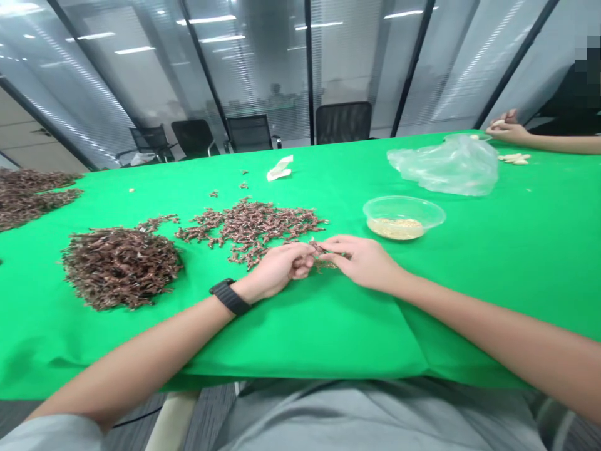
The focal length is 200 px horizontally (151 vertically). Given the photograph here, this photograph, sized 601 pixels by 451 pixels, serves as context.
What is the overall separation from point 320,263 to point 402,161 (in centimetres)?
44.9

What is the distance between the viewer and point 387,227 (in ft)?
1.39

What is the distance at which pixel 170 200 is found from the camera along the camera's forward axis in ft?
2.10

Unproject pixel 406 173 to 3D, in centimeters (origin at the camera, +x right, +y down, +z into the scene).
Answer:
(29.3, -19.3, 58.4)

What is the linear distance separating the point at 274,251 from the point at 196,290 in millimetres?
171

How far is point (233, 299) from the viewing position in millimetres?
259

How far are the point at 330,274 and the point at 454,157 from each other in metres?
0.47

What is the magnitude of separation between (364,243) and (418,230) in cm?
19.6

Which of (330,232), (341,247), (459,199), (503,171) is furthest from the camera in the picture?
(503,171)

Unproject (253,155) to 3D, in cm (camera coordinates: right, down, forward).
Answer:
(-23.9, -46.6, 96.9)

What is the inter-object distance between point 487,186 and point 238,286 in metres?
0.65

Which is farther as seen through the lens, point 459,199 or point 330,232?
point 459,199

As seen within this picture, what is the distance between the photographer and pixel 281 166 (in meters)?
0.74

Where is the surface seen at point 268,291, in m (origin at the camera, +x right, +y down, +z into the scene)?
(-0.048, 0.129, 0.285)

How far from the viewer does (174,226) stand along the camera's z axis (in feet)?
1.66

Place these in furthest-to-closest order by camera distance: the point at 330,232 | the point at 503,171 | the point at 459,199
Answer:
the point at 503,171, the point at 459,199, the point at 330,232

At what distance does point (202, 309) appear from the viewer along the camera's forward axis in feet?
0.80

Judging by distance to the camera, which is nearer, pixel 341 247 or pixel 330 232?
pixel 341 247

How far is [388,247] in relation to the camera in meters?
0.40

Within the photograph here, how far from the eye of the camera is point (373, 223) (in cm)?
43.2

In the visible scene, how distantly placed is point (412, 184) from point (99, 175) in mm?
1426

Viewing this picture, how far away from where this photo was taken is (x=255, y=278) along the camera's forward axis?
0.28 metres
